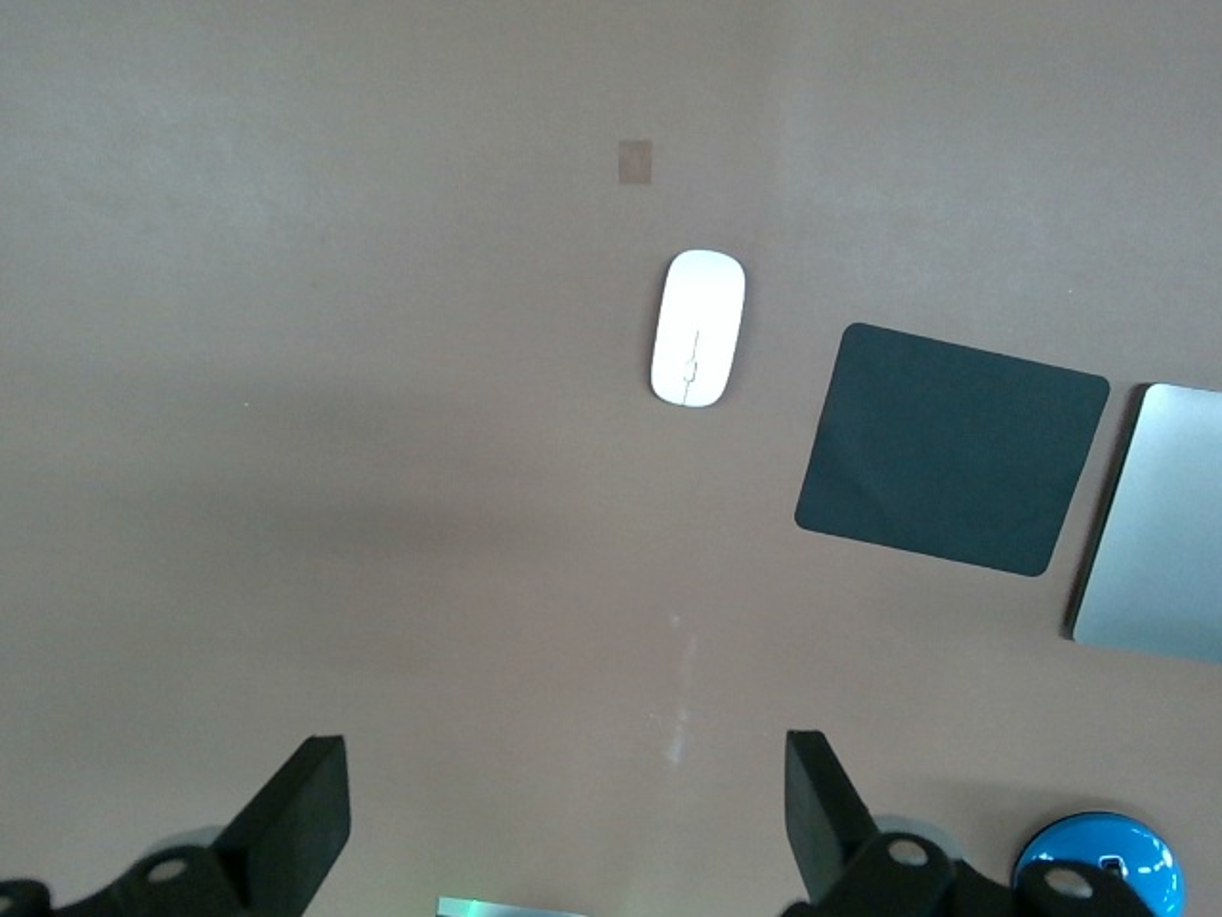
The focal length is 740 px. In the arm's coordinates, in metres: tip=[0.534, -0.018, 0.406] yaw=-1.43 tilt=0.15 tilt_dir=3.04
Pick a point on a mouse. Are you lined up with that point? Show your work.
Mouse: pixel (707, 281)
Where the gripper would land: (621, 422)
Error right in the picture ≈ 0.064 m
Error up in the picture ≈ 0.104 m
Picture right, in the arm's axes = (cos(yaw), sin(yaw)) = (cos(-1.43), sin(-1.43)) = (0.140, -0.990)
Picture up, in the arm's axes = (-sin(yaw), cos(yaw)) = (0.990, 0.140)
Move = error right × picture right + error up × picture up = 0.064 × (0.140, -0.990) + 0.104 × (0.990, 0.140) = (0.112, -0.049) m
New position = tip + move = (0.534, -0.018) + (0.112, -0.049) = (0.646, -0.067) m
Distance to move = √(0.112² + (-0.049)²) = 0.122 m
Lined up (within 0.02 m)? 0.122 ≥ 0.02, so no
